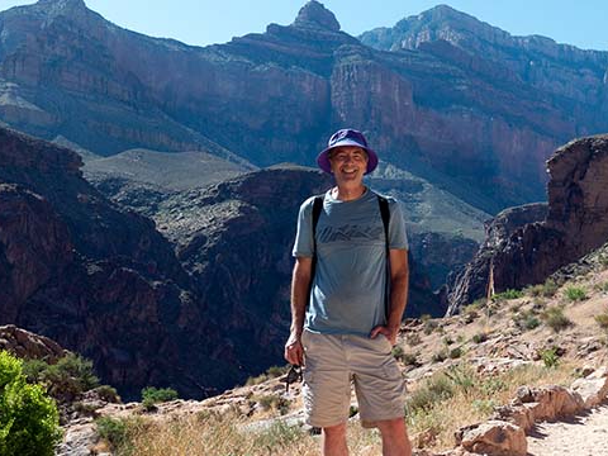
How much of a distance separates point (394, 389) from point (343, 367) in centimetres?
33

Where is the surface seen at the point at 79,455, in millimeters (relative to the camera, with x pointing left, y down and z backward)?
(3739, 3787, -11676)

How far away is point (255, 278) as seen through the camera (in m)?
75.5

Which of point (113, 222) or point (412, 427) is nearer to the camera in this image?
point (412, 427)

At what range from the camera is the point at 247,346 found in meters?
63.2

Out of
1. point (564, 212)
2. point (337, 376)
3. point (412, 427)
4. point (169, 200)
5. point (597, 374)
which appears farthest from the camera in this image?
point (169, 200)

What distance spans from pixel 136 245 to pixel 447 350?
4797 cm

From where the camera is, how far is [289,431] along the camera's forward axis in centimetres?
711

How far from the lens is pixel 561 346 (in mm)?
15204

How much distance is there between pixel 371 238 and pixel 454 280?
2868 inches

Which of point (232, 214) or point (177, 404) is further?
point (232, 214)

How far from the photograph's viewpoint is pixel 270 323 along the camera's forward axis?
7043 cm

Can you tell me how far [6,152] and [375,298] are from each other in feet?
205

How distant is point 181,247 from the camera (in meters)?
70.2

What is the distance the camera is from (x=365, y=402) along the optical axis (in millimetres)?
4094

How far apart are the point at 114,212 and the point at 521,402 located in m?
61.2

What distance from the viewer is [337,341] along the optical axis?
13.3 ft

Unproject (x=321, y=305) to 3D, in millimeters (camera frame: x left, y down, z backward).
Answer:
(-103, 467, -4148)

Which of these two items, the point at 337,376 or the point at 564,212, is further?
the point at 564,212

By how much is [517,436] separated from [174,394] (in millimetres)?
21141

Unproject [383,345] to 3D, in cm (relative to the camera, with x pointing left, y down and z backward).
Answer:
(-47, 69, -408)

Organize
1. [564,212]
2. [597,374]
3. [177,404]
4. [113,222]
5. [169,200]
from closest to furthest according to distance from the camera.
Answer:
1. [597,374]
2. [177,404]
3. [564,212]
4. [113,222]
5. [169,200]

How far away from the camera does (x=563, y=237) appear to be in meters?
50.9
